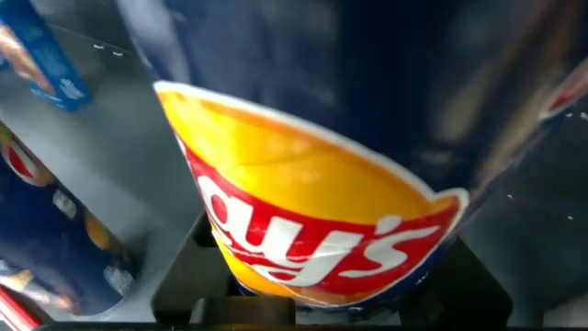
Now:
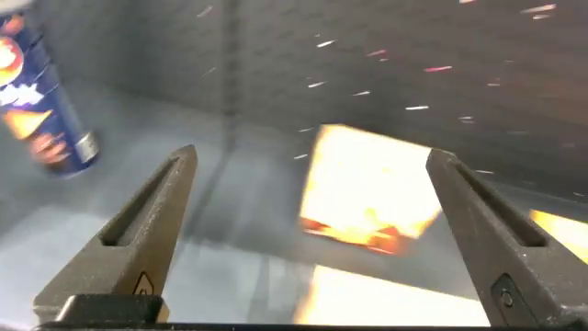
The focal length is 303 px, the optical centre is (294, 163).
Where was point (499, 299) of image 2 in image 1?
on the gripper
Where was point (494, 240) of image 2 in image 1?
on the gripper
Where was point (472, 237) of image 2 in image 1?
on the gripper
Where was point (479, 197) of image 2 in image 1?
on the gripper
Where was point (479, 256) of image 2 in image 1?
on the gripper
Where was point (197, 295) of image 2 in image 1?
out of view
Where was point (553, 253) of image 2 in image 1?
on the gripper
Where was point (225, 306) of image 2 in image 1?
out of view
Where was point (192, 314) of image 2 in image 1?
out of view
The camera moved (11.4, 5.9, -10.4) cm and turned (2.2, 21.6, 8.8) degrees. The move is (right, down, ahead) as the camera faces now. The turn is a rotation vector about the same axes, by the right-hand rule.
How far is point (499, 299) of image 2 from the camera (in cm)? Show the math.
Same point in image 1: it moves with the camera, so can't triangulate
Depth by eye ≈ 8.0 cm
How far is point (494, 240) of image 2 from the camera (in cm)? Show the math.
Same point in image 1: it moves with the camera, so can't triangulate
Depth by eye ≈ 8.1 cm
